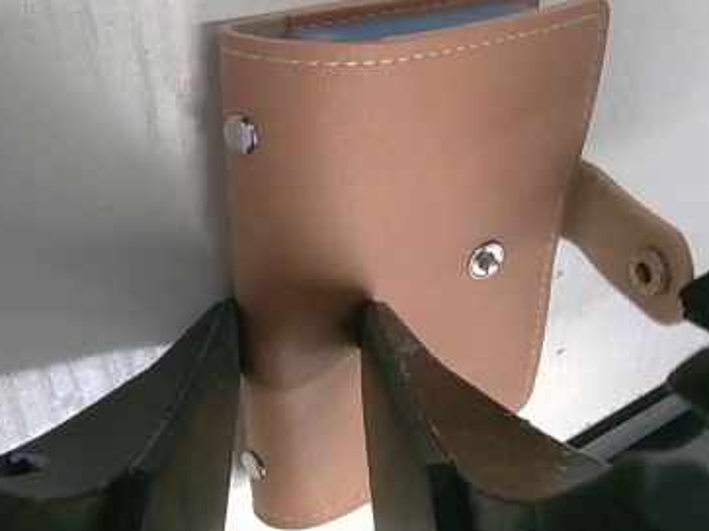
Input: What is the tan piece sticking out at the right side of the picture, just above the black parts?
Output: It's a closure strap with a metal snap on it.
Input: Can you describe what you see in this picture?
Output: Two dark gripper fingers are closed around the edge of a brown, leather-like case with pale stitching and metal studs, which is over a light grey surface.
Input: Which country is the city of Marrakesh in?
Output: Marrakesh is in Morocco.
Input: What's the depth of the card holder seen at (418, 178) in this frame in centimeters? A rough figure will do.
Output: 14cm
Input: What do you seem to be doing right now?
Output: Gripping a brown leather-like case
